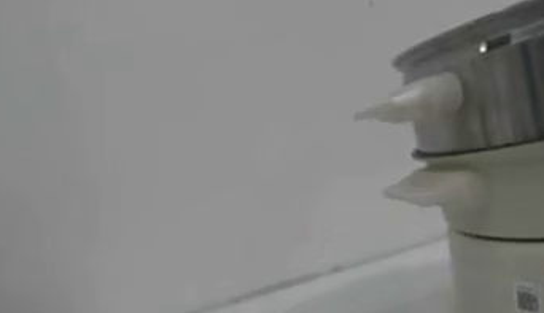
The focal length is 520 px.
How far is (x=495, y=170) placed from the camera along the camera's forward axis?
298 mm

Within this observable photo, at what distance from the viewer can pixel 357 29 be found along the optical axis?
0.679 m

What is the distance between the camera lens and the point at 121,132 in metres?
0.689

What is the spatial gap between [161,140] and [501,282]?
483 millimetres

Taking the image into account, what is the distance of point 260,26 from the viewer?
68.1cm

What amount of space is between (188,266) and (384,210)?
0.271 m

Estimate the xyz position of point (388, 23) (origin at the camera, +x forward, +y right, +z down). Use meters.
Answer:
(0.678, 0.151, -0.170)

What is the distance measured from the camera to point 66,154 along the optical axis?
2.268ft

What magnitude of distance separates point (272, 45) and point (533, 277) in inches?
18.54

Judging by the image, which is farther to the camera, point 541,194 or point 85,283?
point 85,283

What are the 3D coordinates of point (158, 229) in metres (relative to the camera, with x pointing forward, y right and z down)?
(0.696, -0.145, 0.096)

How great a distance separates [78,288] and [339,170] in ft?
1.223

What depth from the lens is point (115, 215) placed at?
2.281 ft

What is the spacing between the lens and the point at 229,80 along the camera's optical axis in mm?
685

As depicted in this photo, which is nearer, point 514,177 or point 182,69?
point 514,177

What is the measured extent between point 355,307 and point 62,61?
0.459 metres

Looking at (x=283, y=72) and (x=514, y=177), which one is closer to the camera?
(x=514, y=177)

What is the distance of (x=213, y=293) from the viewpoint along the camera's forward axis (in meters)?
0.700

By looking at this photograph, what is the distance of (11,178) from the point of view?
69.3 cm

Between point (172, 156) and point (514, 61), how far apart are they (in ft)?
1.617

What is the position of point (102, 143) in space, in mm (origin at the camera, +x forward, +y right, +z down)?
(690, -208, -14)
